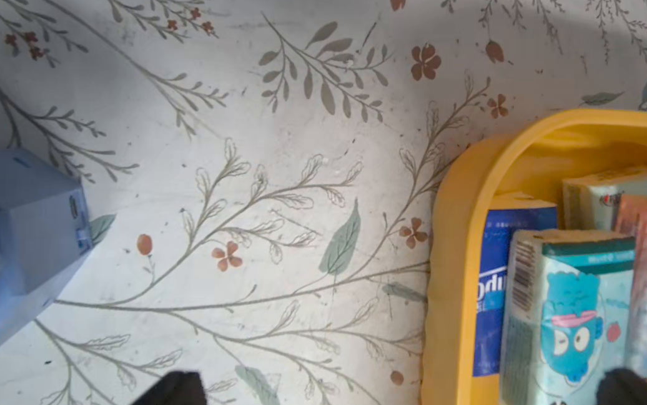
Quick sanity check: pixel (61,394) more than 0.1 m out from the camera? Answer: yes
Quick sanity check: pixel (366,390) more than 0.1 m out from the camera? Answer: yes
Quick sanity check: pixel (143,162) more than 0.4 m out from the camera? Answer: no
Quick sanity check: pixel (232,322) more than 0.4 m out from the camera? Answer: no
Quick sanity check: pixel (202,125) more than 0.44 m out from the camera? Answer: no
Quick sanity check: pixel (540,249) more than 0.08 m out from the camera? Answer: yes
